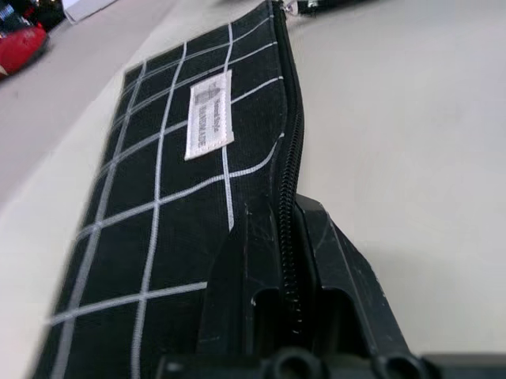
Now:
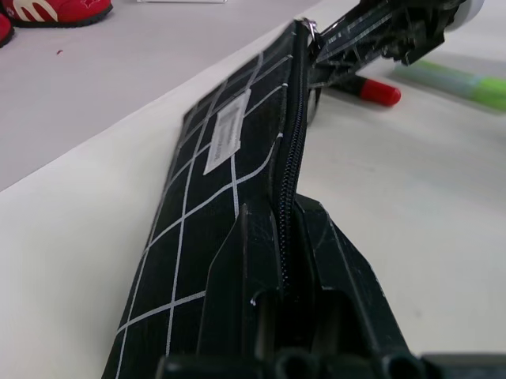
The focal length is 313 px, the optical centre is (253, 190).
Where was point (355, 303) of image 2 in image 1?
on the gripper
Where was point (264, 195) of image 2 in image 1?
on the gripper
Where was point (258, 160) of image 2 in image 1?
on the gripper
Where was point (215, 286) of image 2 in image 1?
on the gripper
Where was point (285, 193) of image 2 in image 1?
on the gripper
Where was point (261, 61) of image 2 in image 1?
moved
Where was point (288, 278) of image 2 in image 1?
on the gripper
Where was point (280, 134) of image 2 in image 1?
on the gripper
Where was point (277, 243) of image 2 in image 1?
on the gripper
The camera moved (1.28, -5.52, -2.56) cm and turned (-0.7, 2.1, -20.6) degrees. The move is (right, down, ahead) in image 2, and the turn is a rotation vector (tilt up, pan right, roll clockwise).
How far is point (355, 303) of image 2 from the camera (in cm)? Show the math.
Same point in image 1: it moves with the camera, so can't triangulate
Depth by eye ~ 5.7 cm
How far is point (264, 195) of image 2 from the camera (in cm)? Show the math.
Same point in image 1: it moves with the camera, so can't triangulate
Depth by eye ~ 9.0 cm
